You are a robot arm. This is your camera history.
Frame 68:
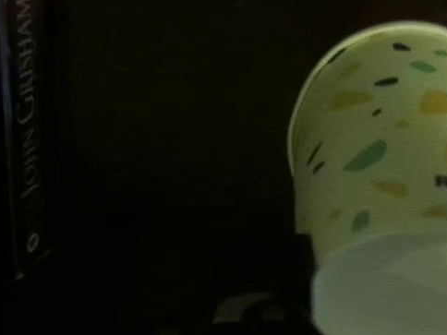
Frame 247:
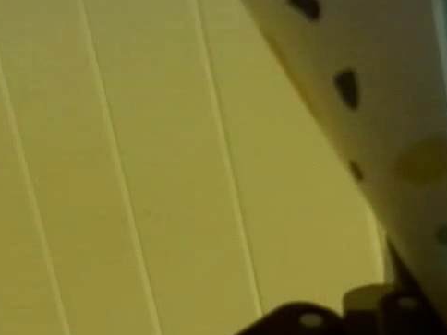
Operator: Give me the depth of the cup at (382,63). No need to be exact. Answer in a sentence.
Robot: The estimated depth of the cup at (382,63) from the camera is 11 centimetres.
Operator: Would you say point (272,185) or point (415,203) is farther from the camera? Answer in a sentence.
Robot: For point (272,185) versus point (415,203), the deeper object is point (272,185).
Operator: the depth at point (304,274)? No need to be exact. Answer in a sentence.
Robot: Point (304,274) lies at roughly 39 centimetres from the camera.
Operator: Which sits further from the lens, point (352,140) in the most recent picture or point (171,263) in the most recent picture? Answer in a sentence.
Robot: Of point (171,263) in the most recent picture and point (352,140) in the most recent picture, the more remote from the camera is point (171,263) in the most recent picture.
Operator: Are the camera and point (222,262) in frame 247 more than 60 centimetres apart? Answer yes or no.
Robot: No.
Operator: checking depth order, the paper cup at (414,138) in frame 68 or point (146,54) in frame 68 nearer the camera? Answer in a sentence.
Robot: Of the paper cup at (414,138) in frame 68 and point (146,54) in frame 68, the camera is closer to the paper cup at (414,138) in frame 68.
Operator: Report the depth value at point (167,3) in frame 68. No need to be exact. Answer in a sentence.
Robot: Point (167,3) in frame 68 sits 25 centimetres from the camera.
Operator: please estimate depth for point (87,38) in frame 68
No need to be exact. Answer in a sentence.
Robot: The picture puts point (87,38) in frame 68 at a depth of 26 centimetres.
